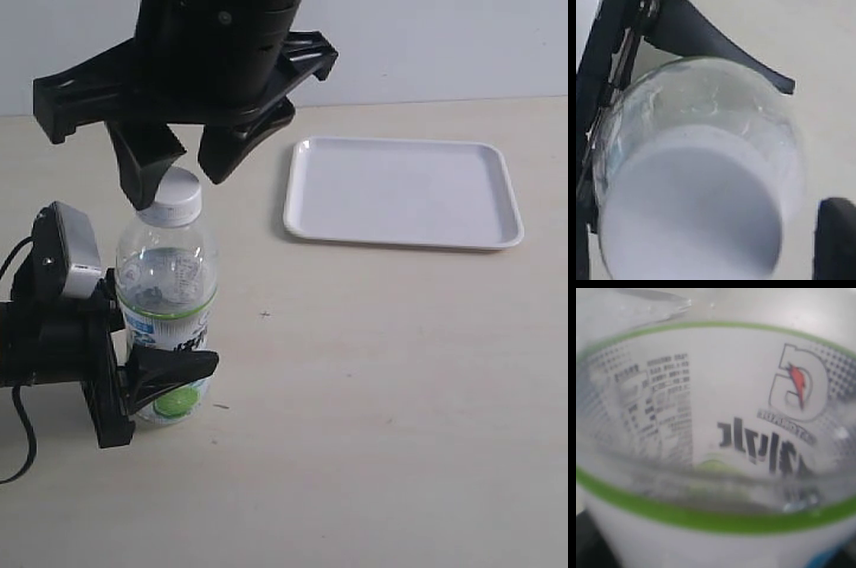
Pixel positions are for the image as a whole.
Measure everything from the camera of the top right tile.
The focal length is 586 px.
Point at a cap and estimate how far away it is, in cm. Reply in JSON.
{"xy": [693, 228], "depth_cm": 12.3}
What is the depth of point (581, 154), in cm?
25.0
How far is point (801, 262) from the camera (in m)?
0.345
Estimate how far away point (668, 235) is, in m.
0.124
